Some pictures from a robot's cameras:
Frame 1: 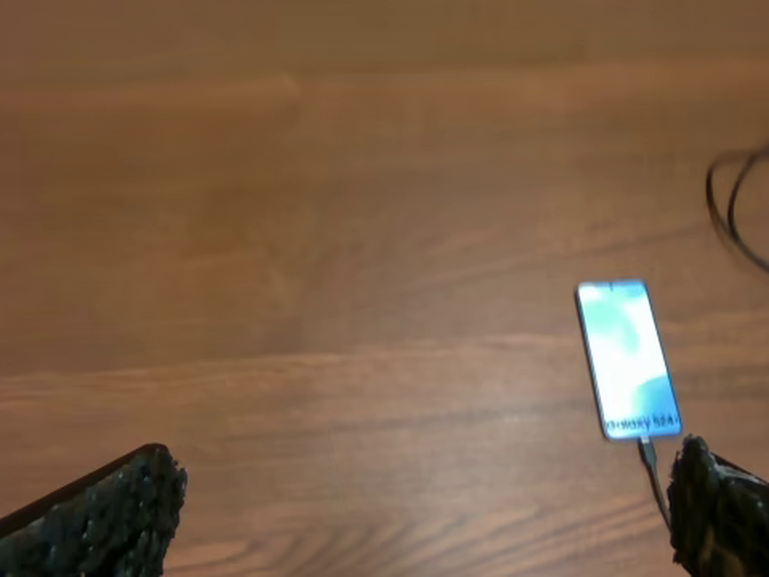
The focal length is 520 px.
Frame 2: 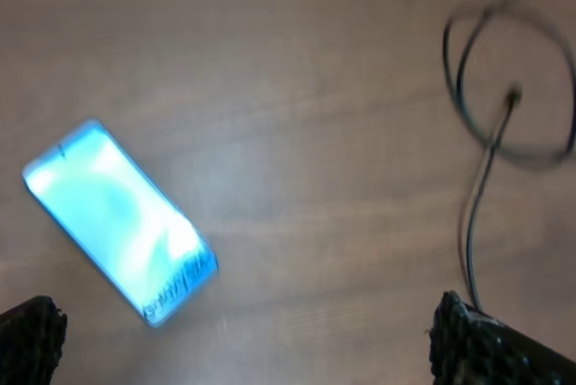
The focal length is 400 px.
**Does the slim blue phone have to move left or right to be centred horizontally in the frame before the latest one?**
Left.

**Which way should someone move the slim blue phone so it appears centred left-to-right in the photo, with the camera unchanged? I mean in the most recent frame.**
Right.

